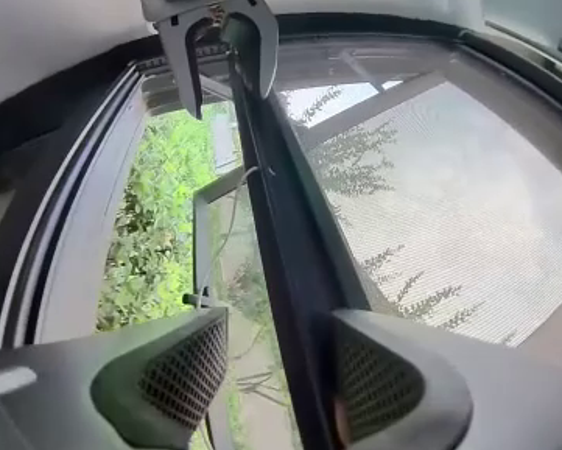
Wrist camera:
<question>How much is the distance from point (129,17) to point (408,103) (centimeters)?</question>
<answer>Approx. 63.4 centimeters.</answer>
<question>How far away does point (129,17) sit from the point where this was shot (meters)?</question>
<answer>Approx. 0.276 meters.</answer>
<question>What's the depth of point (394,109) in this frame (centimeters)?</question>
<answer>Approx. 51.2 centimeters.</answer>
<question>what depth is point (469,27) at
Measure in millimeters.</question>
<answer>Approx. 390 millimeters.</answer>
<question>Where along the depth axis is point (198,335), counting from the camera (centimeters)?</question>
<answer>Approx. 8.1 centimeters.</answer>
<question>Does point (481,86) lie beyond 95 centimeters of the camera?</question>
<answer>No.</answer>
